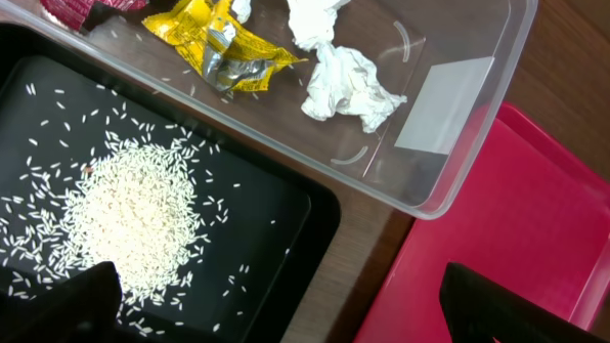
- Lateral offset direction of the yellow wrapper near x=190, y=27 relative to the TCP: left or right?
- left
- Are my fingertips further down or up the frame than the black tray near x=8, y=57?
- down
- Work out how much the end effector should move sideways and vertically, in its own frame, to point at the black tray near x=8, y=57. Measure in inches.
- 7.2 inches to the left / 1.5 inches up
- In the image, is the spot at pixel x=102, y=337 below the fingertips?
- yes
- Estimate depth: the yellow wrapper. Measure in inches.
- 9.7 inches
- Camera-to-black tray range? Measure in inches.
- 8.7 inches
